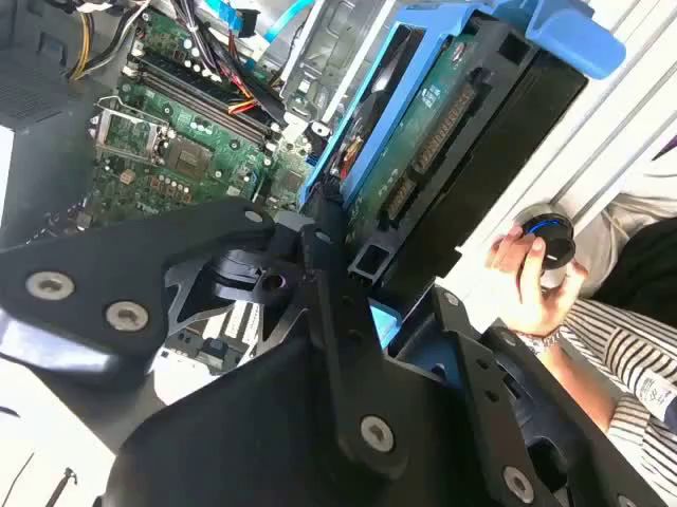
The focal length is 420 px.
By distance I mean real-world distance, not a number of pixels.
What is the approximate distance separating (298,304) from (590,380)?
0.736 metres

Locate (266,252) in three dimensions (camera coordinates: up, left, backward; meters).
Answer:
(0.000, 0.018, -0.107)

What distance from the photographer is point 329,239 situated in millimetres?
122

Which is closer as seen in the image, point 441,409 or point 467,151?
point 441,409

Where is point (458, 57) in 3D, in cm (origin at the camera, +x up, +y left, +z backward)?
(4.8, -3.0, -10.3)

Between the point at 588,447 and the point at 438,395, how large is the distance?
3.3 cm

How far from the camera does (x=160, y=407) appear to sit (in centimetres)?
6.4

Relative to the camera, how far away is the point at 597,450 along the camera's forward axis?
85 millimetres

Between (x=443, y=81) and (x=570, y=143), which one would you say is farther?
(x=570, y=143)

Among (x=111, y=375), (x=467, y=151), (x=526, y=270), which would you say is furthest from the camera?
(x=526, y=270)

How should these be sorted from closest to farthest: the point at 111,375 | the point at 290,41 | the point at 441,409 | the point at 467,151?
the point at 111,375 < the point at 441,409 < the point at 467,151 < the point at 290,41

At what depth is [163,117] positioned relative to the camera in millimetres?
434

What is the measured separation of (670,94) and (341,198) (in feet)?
1.522

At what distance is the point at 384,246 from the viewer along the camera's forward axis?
0.381 ft

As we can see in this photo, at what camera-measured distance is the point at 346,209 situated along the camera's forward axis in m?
0.145

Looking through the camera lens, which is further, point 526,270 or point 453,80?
point 526,270

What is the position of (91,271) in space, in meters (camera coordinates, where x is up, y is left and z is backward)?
(-0.003, 0.041, -0.069)

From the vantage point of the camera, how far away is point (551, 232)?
46.8cm

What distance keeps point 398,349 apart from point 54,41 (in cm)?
47.2

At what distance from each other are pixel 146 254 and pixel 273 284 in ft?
0.117

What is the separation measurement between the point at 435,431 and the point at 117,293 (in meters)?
0.060

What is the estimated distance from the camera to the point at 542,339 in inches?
20.59

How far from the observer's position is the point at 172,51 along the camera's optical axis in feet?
1.312
